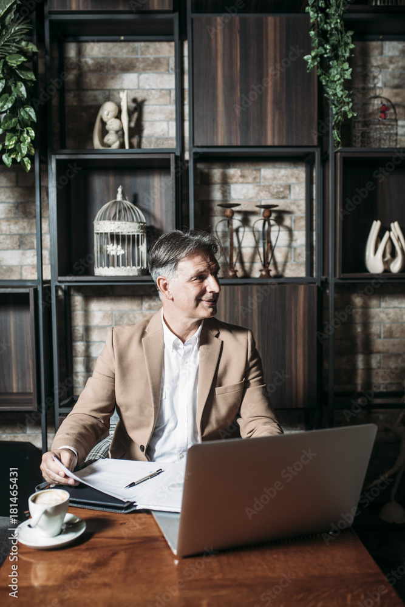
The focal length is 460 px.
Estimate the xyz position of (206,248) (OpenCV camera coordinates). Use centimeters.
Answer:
(2, -20, 169)

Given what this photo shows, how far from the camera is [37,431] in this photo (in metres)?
2.72

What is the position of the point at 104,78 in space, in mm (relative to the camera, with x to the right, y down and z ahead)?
(-557, -1281, 2596)

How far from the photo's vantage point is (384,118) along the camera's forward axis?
2.51 meters

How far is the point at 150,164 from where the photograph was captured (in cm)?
249

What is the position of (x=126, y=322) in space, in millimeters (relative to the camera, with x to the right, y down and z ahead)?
(-448, 113, 2693)

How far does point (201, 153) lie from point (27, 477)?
77.6 inches

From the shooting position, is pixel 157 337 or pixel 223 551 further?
pixel 157 337

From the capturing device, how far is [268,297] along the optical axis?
7.70 ft

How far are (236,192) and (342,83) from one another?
775 mm

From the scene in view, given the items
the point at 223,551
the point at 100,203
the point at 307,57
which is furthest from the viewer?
the point at 100,203

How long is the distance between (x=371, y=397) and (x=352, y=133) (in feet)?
5.00

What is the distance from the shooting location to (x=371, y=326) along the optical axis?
108 inches

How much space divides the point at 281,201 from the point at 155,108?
0.90 metres

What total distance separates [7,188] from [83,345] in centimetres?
101

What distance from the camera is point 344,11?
7.57ft

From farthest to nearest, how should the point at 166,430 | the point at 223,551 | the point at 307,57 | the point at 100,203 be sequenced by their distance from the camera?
the point at 100,203 > the point at 307,57 > the point at 166,430 > the point at 223,551

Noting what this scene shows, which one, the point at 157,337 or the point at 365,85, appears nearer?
the point at 157,337

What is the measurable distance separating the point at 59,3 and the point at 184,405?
2079mm

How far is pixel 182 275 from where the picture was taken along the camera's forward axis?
5.42 ft

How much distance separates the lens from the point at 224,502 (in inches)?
31.4

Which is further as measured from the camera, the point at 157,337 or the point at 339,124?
the point at 339,124

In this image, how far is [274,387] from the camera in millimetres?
2369
